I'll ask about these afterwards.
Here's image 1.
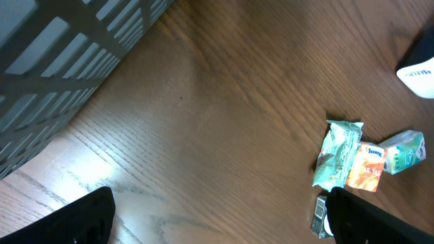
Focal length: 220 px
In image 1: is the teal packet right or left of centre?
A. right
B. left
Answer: A.
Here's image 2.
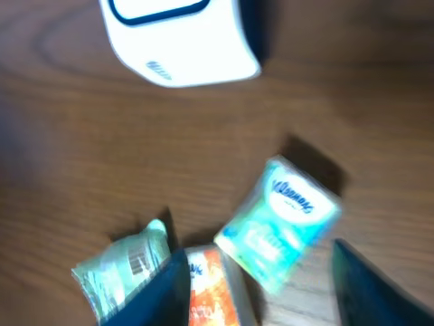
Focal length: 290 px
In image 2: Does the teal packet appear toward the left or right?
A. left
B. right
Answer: B.
